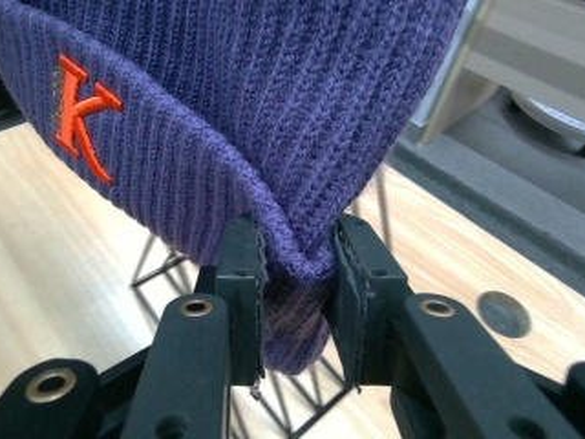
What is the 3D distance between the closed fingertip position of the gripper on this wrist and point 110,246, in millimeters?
331

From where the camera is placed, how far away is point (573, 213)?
1399 mm

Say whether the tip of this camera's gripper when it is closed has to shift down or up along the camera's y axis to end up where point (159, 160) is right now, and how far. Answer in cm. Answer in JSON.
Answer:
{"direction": "up", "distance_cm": 2.2}

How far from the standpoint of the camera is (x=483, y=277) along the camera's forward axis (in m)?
0.423

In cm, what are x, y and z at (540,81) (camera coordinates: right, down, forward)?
(71.8, -40.3, 121.1)

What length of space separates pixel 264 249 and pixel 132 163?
5.7 centimetres

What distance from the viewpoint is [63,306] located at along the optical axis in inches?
13.37

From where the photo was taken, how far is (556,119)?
1.590m

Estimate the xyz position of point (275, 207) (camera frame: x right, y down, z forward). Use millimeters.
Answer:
(-4, -3, 84)

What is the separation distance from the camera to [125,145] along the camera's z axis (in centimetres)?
10.9

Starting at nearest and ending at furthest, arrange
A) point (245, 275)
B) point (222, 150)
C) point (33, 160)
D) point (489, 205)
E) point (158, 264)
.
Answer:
point (245, 275)
point (222, 150)
point (158, 264)
point (33, 160)
point (489, 205)

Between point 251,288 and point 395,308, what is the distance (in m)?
0.025

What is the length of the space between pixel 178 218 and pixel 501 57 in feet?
4.623

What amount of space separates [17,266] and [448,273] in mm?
427

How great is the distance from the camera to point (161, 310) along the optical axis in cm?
35.0

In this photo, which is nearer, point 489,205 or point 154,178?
point 154,178

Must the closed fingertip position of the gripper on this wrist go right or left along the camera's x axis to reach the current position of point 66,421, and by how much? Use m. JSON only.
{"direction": "left", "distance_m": 0.028}

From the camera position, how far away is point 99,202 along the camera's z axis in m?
0.424

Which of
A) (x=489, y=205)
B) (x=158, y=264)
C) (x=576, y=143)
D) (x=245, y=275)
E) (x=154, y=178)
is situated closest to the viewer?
(x=245, y=275)

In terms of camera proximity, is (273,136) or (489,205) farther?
(489,205)

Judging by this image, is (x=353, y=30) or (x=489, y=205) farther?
(x=489, y=205)

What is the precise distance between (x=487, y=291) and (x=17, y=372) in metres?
0.431

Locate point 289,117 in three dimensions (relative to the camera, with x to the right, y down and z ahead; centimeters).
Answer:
(-0.1, -2.1, 8.2)

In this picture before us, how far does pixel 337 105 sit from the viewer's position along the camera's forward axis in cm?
7.8

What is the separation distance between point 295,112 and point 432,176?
1.462 metres

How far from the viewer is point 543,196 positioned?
56.65 inches

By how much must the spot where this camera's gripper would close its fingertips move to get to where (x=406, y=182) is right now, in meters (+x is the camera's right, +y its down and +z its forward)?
(0.140, -0.053, 0.392)
